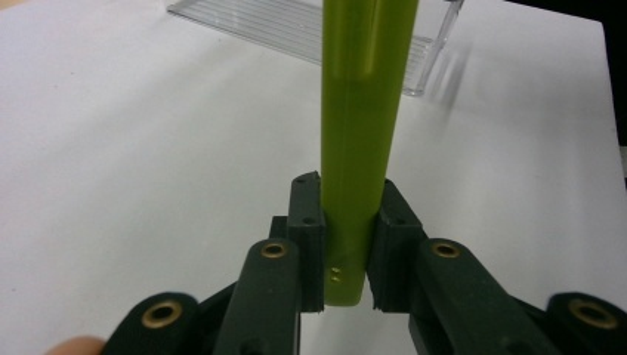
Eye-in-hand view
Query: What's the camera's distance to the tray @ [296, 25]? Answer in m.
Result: 0.309 m
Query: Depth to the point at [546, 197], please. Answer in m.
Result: 0.205 m
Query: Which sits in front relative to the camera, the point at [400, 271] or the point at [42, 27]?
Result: the point at [400, 271]
